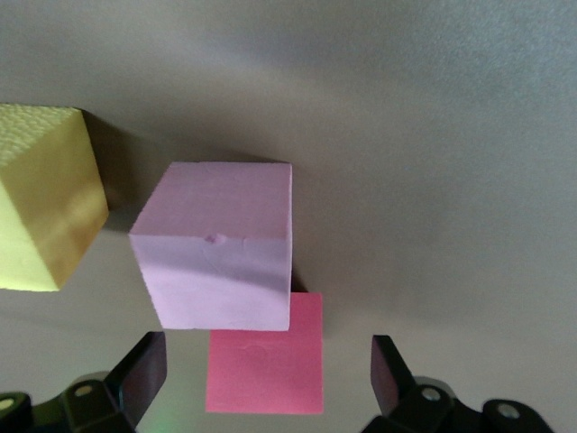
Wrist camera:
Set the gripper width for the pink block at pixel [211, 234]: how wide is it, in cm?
~6.3 cm
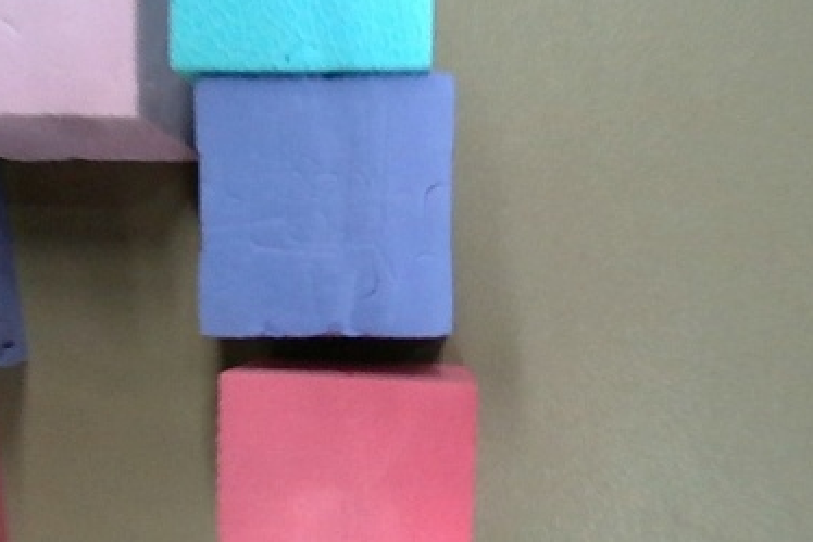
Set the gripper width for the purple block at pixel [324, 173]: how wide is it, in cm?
~5.7 cm
